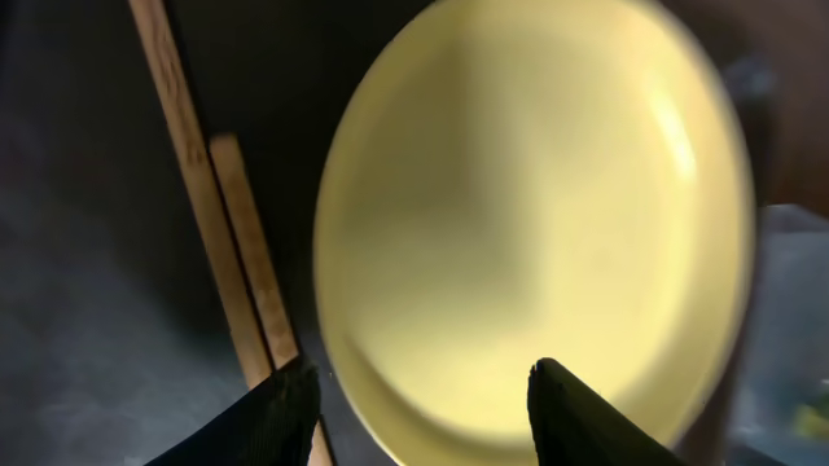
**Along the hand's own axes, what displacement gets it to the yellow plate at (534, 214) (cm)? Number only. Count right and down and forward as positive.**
[4.3, -1.1, 7.2]

